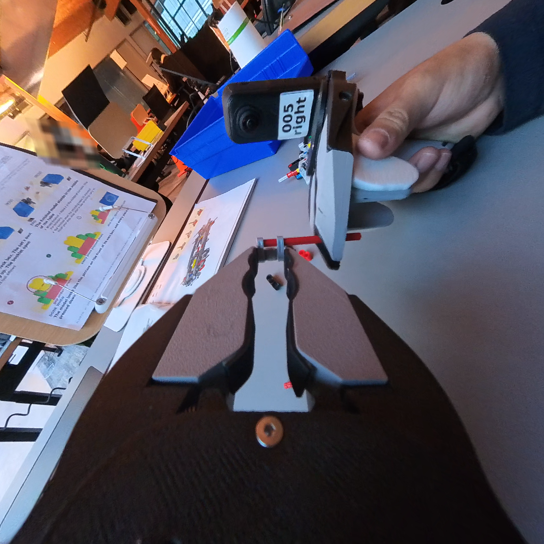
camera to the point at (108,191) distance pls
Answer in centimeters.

46.8

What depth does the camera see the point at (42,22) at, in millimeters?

3798

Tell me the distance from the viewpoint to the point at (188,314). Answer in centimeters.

8.5

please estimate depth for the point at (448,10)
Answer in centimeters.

31.7

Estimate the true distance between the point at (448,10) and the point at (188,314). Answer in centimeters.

52.3

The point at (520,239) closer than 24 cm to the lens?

Yes

